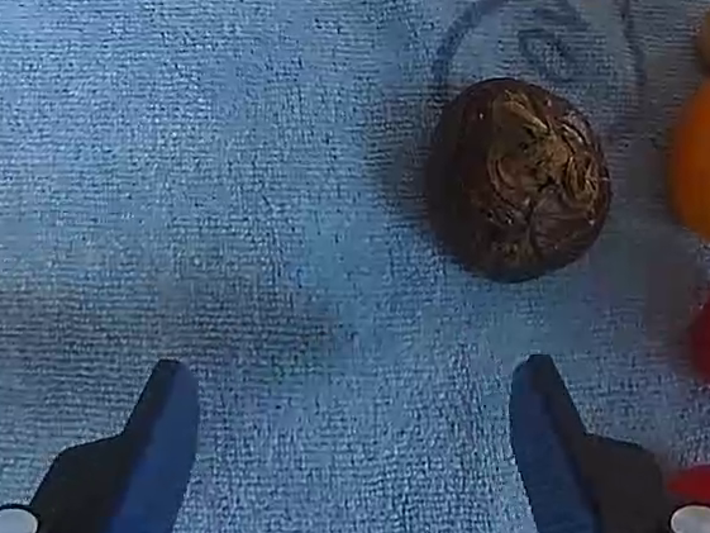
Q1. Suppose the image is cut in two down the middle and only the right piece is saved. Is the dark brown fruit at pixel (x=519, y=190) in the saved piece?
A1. Yes

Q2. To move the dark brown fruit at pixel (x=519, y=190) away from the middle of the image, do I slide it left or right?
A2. Right

